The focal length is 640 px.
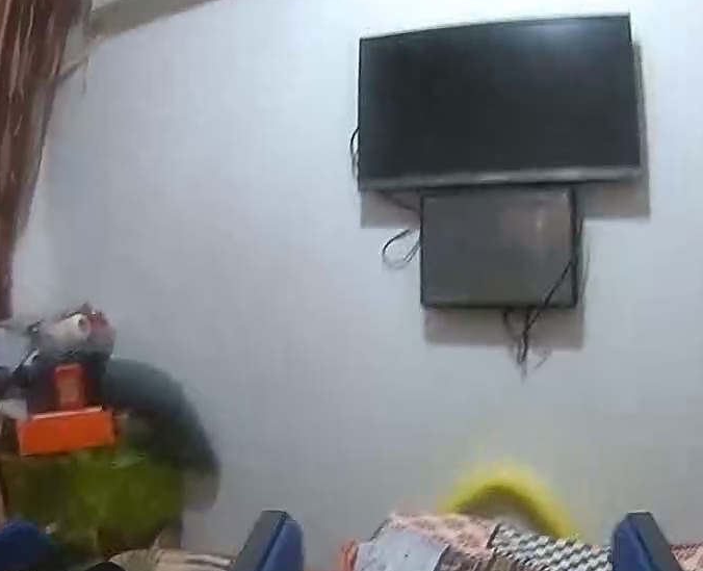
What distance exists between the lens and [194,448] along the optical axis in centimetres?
188.0

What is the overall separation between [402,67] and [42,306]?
1.60 metres

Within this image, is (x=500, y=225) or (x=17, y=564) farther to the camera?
(x=500, y=225)

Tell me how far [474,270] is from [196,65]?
1.19 metres

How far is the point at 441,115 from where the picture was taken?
63.49 inches

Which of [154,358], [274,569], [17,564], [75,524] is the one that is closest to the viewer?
[274,569]

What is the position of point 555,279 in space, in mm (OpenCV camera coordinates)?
(488, -20, 1493)

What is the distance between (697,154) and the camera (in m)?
1.41

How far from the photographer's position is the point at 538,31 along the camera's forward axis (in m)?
1.52

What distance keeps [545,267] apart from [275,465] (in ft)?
3.24

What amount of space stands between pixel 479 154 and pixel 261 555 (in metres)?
1.55

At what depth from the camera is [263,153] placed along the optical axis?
1909 millimetres

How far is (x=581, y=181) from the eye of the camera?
149.1 centimetres

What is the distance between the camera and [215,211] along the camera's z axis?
6.472ft

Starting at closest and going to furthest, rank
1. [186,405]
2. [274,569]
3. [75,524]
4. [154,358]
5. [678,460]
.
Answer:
[274,569]
[678,460]
[75,524]
[186,405]
[154,358]

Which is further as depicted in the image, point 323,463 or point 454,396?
point 323,463

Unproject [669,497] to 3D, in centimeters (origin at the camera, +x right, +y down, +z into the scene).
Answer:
(80.3, 53.2, 142.6)

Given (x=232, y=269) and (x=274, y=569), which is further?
(x=232, y=269)

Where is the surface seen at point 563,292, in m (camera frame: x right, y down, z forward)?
(0.505, 0.012, 1.485)

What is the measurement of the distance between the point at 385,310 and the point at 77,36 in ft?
5.58

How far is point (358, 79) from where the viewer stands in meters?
1.71

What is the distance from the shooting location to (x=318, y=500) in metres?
1.82

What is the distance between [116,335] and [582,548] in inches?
67.38
